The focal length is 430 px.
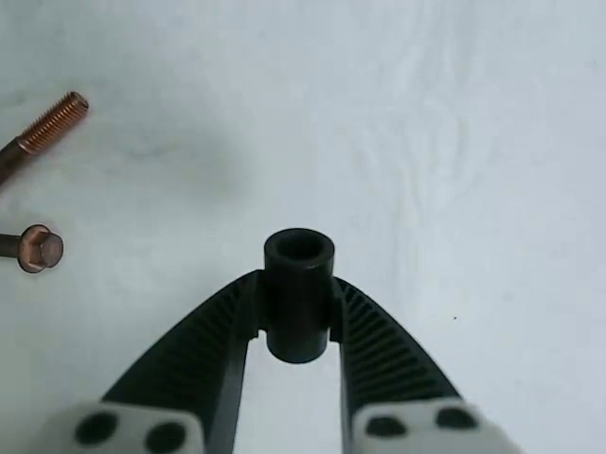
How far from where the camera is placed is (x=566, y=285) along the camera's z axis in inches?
7.58

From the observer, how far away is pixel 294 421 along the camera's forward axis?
21.0 cm

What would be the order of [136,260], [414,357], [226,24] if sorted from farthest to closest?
[136,260]
[226,24]
[414,357]

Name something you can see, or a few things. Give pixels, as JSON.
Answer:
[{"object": "black sleeve", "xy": [300, 260]}]

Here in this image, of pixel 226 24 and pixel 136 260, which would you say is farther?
pixel 136 260

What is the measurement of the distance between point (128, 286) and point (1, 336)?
0.068 meters

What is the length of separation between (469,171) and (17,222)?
0.197 m

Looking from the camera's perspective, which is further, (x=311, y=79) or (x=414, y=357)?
(x=311, y=79)

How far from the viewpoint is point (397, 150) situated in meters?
0.179

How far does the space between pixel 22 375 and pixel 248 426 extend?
0.112 meters

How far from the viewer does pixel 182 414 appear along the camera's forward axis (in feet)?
0.251

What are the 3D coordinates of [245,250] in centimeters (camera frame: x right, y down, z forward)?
(-3.0, 1.0, 19.0)

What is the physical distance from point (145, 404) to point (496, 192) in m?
0.158

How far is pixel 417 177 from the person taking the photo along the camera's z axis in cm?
18.2

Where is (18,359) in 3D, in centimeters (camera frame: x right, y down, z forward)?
(-14.0, 6.3, 20.3)

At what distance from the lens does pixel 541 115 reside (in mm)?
176

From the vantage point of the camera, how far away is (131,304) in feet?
0.643

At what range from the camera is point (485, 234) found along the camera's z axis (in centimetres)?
18.7
